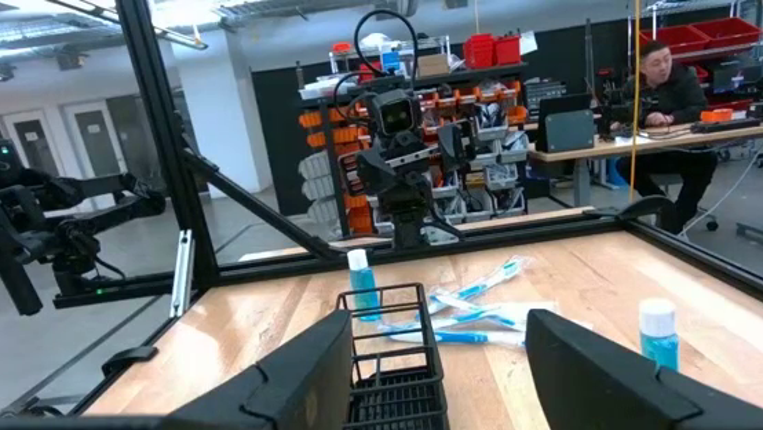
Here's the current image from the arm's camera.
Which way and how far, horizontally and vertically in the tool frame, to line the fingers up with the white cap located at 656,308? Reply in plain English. It's 17.2 cm to the right and 9.3 cm down in the gripper's frame.
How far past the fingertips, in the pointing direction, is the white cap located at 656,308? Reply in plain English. Still 18.2 cm.
